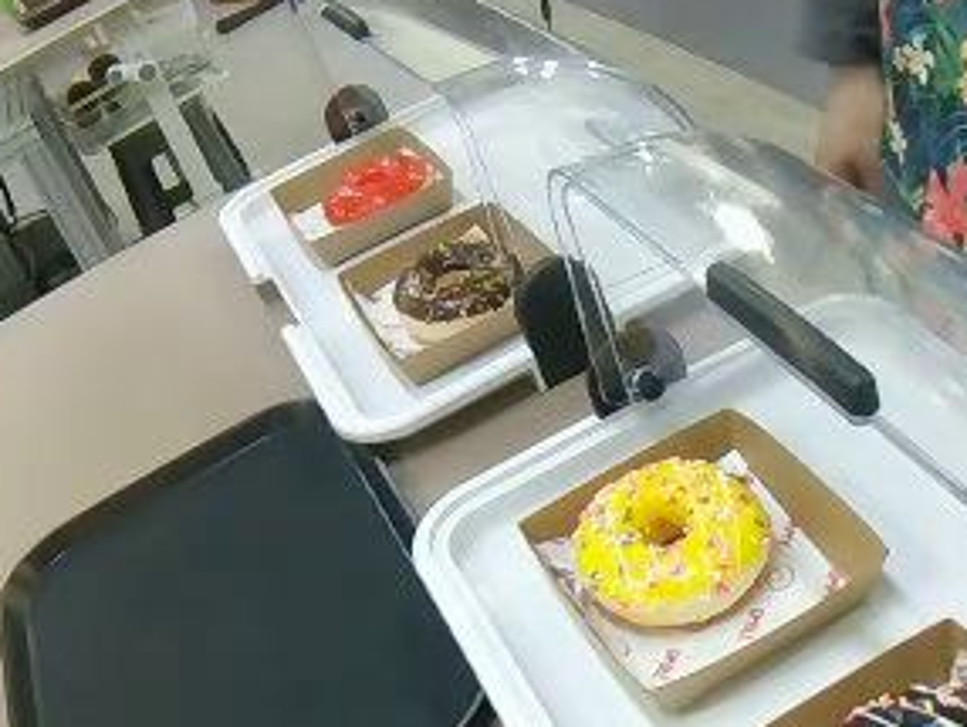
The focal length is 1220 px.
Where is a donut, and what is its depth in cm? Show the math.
Pixel: (674, 535)
Opposite edges: (576, 544), (769, 544)
Apparent size = 769 - 576 = 193 px
Physical size ≈ 9.2 cm
Distance = focal length * physical size / apparent size = 1220 * 9.2 / 193 = 58.2 cm
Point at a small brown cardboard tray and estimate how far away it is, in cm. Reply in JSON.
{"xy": [688, 671], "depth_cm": 54.5}
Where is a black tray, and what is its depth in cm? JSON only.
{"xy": [231, 661], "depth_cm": 65.3}
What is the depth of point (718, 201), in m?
0.53
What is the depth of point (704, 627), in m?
0.56
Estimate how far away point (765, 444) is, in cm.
59.9
